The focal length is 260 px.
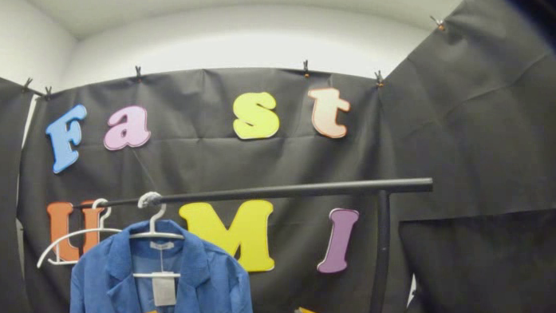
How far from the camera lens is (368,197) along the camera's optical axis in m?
1.027

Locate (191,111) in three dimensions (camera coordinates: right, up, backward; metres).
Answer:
(-0.367, 0.238, -1.070)

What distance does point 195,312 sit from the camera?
1.339 ft

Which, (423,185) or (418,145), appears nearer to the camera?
(423,185)

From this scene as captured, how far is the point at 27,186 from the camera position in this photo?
2.482ft

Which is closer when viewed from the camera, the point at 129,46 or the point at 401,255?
the point at 401,255

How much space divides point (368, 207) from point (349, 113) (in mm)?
486

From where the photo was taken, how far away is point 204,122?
1.062m

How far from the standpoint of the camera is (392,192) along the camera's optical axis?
30.4cm

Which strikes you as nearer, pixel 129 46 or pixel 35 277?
pixel 35 277

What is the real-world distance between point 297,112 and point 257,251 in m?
0.694

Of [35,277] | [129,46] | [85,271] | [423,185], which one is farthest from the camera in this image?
[129,46]

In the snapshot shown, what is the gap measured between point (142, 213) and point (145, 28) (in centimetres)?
161.5

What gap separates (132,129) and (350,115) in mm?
975

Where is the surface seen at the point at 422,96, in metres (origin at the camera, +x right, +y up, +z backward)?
(0.598, 0.315, -0.909)

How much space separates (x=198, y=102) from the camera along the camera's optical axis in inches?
42.73

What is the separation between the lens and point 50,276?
648 mm

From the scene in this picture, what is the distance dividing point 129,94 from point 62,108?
0.380 metres

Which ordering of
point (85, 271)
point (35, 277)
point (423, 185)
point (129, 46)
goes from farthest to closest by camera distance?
point (129, 46), point (35, 277), point (85, 271), point (423, 185)

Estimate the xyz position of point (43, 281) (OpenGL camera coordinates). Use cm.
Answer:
(-101.6, -55.7, -62.8)

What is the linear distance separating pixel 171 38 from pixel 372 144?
4.816 ft

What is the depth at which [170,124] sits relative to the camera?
1.024 metres

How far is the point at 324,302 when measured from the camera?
0.878 metres
